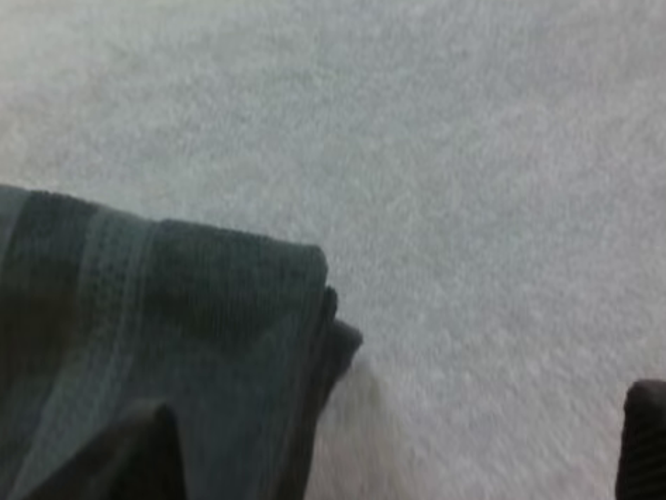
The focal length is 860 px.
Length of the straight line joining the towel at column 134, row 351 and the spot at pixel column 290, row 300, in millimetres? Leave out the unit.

66

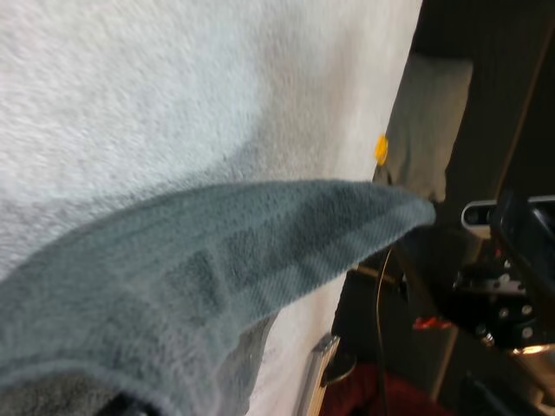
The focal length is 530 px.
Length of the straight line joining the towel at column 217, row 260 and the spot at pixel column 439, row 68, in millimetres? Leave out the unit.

1037

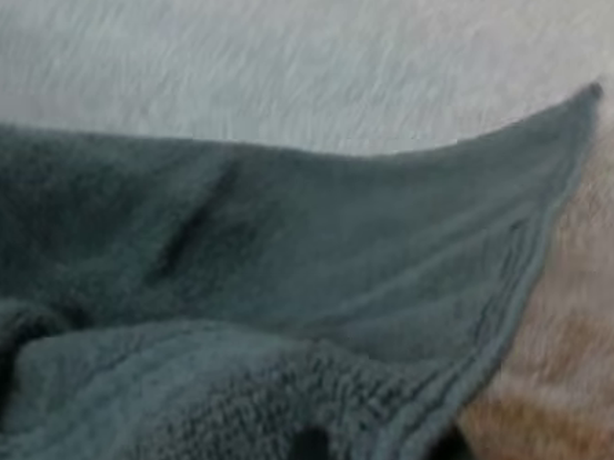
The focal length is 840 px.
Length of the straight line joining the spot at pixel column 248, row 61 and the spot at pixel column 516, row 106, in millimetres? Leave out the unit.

145

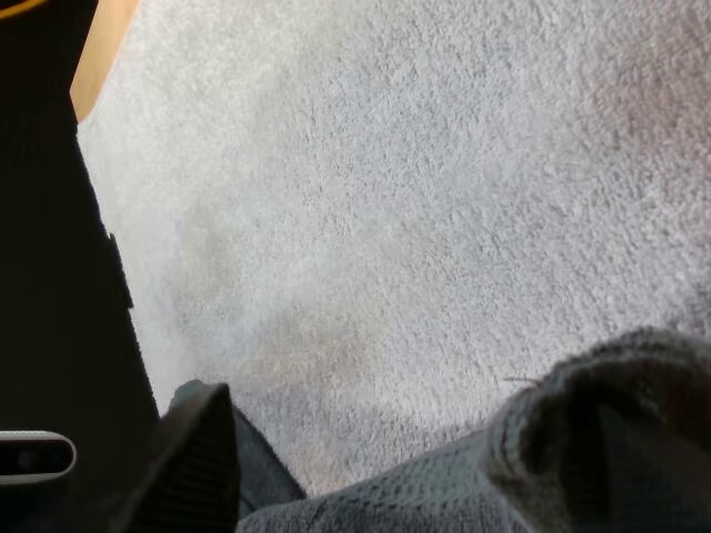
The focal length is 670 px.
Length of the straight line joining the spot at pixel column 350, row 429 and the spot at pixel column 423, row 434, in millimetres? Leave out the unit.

63

